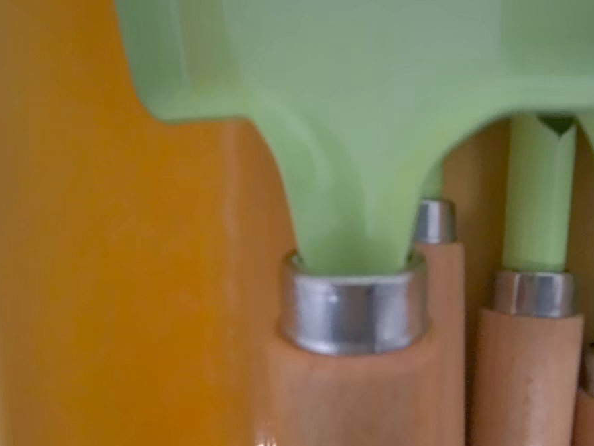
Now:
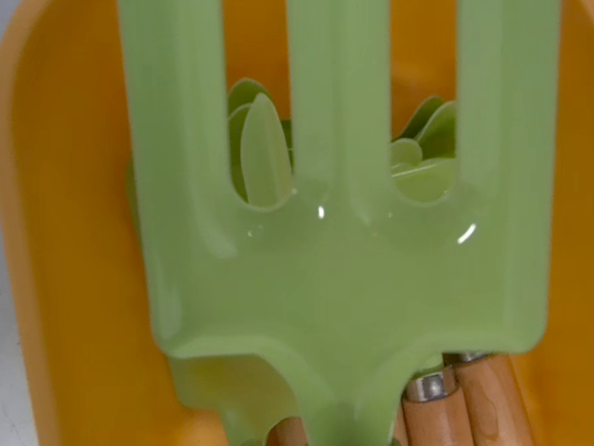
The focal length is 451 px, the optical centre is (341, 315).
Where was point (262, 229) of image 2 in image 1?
moved
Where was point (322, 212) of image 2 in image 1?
moved
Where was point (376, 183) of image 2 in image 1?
moved
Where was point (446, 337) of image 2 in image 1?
moved
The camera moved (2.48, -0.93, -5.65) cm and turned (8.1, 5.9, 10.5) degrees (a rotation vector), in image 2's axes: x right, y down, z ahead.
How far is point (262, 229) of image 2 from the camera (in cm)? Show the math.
Match in image 1: it moved, so can't triangulate
Depth by eye ≈ 7.0 cm
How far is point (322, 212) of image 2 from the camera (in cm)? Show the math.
Match in image 1: it moved, so can't triangulate
Depth by eye ≈ 6.9 cm
